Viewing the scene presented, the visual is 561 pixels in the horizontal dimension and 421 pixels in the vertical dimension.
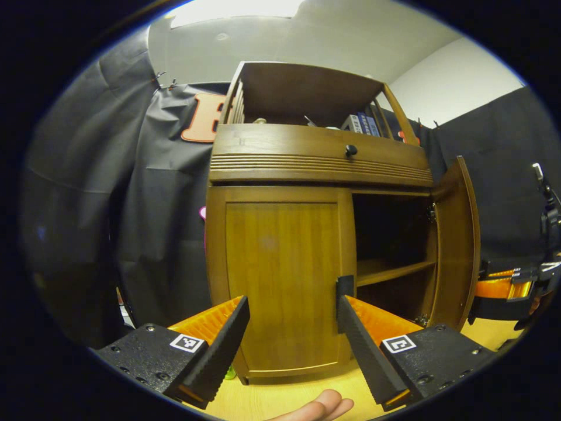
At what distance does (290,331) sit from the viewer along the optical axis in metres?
0.270

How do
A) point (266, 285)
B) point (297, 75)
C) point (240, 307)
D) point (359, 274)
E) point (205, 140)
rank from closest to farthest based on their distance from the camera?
point (240, 307) < point (266, 285) < point (359, 274) < point (297, 75) < point (205, 140)

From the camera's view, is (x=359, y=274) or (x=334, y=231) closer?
(x=334, y=231)

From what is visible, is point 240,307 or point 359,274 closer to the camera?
point 240,307

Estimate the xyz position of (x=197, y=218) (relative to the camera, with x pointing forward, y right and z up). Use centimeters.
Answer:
(66.1, -31.8, -3.5)

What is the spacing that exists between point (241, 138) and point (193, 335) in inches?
13.65

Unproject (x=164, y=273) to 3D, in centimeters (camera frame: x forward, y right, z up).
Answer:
(53.8, -42.0, -25.1)

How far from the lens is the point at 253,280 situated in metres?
0.282

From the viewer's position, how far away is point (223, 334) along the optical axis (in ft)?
0.273

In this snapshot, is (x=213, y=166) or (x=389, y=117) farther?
(x=389, y=117)

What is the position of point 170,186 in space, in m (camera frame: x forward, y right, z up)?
(0.590, -0.399, 0.100)

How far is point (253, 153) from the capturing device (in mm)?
320

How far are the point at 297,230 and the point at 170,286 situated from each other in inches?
22.81

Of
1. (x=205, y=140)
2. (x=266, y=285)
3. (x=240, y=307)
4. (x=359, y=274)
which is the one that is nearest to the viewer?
(x=240, y=307)

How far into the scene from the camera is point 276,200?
31.0 centimetres

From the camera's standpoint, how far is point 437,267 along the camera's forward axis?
326mm

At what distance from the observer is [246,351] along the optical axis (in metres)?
0.252

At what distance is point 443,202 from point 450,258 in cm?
16.0

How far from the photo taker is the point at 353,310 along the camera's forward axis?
0.111 metres

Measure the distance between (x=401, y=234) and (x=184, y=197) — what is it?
76.9 centimetres

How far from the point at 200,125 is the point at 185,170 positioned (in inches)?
9.54

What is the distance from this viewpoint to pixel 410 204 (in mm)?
458

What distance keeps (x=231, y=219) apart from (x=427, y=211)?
474 mm
